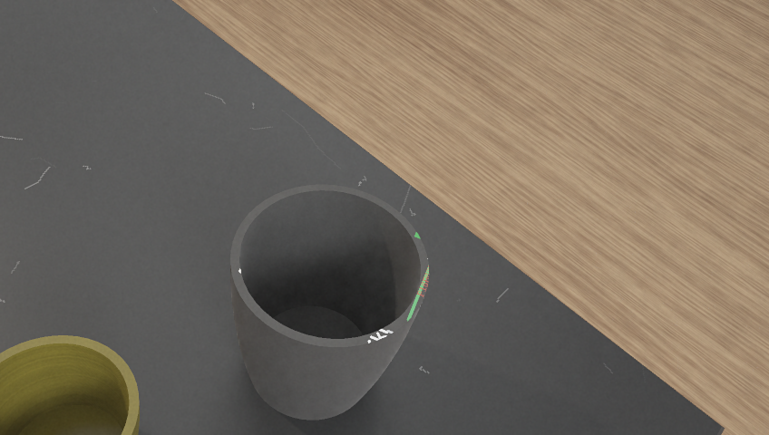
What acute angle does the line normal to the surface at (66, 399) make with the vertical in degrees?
81

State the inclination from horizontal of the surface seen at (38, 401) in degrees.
82

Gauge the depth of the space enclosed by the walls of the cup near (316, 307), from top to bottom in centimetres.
7.2

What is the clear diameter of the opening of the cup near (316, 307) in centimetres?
6.5

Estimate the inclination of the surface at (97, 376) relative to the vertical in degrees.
7

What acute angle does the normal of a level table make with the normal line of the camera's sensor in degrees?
41

